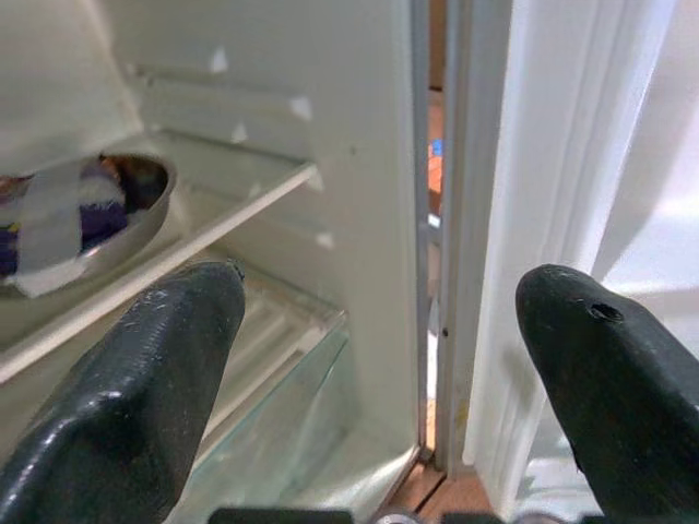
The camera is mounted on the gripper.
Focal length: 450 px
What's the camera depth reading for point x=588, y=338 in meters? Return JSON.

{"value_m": 0.076}

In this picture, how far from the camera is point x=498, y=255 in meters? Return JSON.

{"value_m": 0.321}

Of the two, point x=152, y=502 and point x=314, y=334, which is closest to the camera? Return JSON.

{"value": "point x=152, y=502"}

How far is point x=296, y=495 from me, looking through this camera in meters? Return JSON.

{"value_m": 0.559}

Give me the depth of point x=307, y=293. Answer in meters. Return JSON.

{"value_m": 0.501}

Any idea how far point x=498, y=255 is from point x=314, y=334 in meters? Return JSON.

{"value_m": 0.218}

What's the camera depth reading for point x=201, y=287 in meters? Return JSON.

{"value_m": 0.083}

